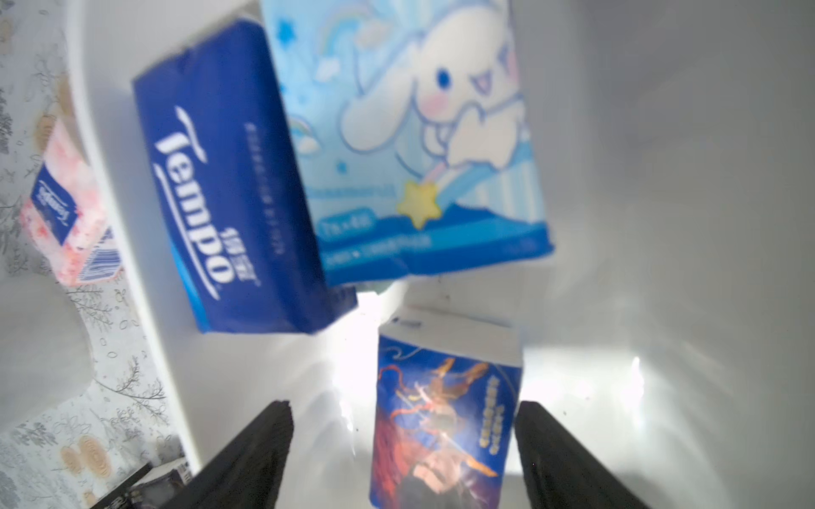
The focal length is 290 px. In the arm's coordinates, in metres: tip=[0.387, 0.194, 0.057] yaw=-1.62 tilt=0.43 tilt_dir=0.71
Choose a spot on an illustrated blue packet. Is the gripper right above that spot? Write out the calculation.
Illustrated blue packet: pixel (441, 419)
Spot straight below the gripper: (409, 407)
Gap right in the image: about 0.011 m
Gap up in the image: about -0.002 m
Image right, in the arm's axes = (cos(yaw), sin(yaw)) = (cos(-1.62), sin(-1.62)) = (-0.049, -0.999)
Image up, in the arm's axes = (-sin(yaw), cos(yaw)) = (0.999, -0.049)
Move = gap right * image right + gap up * image up = 0.011 * (-0.049, -0.999) + (-0.002) * (0.999, -0.049) = (-0.003, -0.011) m
Goal = tip + move = (0.387, 0.194) + (-0.003, -0.011) = (0.384, 0.183) m
Distance to move = sqrt((-0.003)^2 + (-0.011)^2) = 0.011 m
Lined up (within 0.02 m)? 0.011 < 0.02, so yes
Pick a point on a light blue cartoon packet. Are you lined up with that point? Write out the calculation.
Light blue cartoon packet: pixel (420, 144)
Spot straight below the gripper: (409, 407)
Gap right in the image: about 0.010 m
Gap up in the image: about 0.076 m
Image right, in the arm's axes = (cos(yaw), sin(yaw)) = (cos(-1.62), sin(-1.62)) = (-0.049, -0.999)
Image up, in the arm's axes = (-sin(yaw), cos(yaw)) = (0.999, -0.049)
Move = gap right * image right + gap up * image up = 0.010 * (-0.049, -0.999) + 0.076 * (0.999, -0.049) = (0.075, -0.014) m
Goal = tip + move = (0.387, 0.194) + (0.075, -0.014) = (0.462, 0.180) m
Distance to move = sqrt(0.075^2 + (-0.014)^2) = 0.076 m
Lined up (within 0.02 m)? 0.076 >= 0.02, so no
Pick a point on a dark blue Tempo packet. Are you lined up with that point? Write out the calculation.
Dark blue Tempo packet: pixel (233, 185)
Spot straight below the gripper: (409, 407)
Gap right in the image: about -0.036 m
Gap up in the image: about 0.069 m
Image right, in the arm's axes = (cos(yaw), sin(yaw)) = (cos(-1.62), sin(-1.62)) = (-0.049, -0.999)
Image up, in the arm's axes = (-sin(yaw), cos(yaw)) = (0.999, -0.049)
Move = gap right * image right + gap up * image up = -0.036 * (-0.049, -0.999) + 0.069 * (0.999, -0.049) = (0.071, 0.033) m
Goal = tip + move = (0.387, 0.194) + (0.071, 0.033) = (0.458, 0.227) m
Distance to move = sqrt(0.071^2 + 0.033^2) = 0.078 m
Lined up (within 0.02 m)? 0.078 >= 0.02, so no
